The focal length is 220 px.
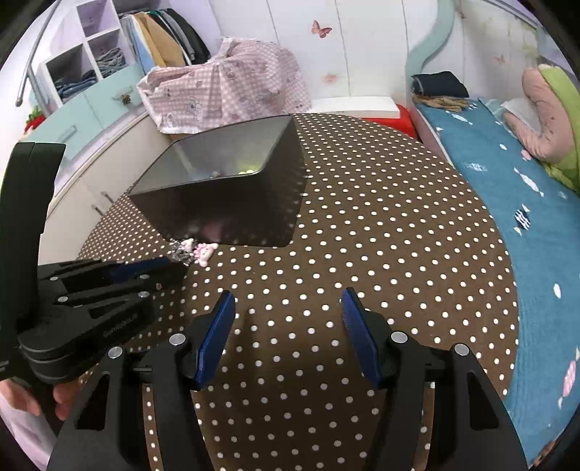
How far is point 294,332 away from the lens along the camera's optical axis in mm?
131

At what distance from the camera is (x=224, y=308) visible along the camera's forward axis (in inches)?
3.97

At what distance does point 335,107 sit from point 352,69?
0.345 metres

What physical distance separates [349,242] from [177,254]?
152 millimetres

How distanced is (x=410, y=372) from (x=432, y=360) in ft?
0.054

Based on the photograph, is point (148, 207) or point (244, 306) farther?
point (148, 207)

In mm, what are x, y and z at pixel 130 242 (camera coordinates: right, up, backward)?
(-199, -2, -237)

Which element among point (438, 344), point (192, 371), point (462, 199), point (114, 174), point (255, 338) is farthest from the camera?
point (114, 174)

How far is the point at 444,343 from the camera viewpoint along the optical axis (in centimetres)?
9.9

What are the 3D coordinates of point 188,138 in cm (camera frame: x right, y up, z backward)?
(-10.8, 11.4, -21.3)

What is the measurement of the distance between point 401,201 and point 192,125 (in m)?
0.947

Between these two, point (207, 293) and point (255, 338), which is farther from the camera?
point (207, 293)

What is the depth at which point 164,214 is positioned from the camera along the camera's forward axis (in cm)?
17.5

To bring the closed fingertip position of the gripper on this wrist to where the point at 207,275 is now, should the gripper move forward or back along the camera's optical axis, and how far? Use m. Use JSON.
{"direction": "forward", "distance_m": 0.045}

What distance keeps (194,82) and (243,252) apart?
85.5 cm

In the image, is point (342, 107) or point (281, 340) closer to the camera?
point (281, 340)

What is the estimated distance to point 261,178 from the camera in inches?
4.94

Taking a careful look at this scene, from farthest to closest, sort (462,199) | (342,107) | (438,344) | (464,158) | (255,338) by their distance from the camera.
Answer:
(342,107) → (464,158) → (462,199) → (255,338) → (438,344)

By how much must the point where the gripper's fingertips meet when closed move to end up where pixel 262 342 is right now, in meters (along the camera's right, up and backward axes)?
(-0.016, -0.028, -0.002)

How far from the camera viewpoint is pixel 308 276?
15.3 cm

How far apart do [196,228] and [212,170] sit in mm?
99

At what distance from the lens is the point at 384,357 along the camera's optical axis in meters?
0.067

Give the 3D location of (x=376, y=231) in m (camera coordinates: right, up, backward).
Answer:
(0.068, 0.007, -0.161)

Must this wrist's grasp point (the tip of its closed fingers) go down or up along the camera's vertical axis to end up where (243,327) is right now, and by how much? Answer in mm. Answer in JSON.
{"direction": "down", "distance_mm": 21}

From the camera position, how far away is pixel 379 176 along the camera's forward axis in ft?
0.649

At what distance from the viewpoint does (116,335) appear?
7.4 centimetres

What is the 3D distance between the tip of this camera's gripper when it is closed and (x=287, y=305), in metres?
0.015
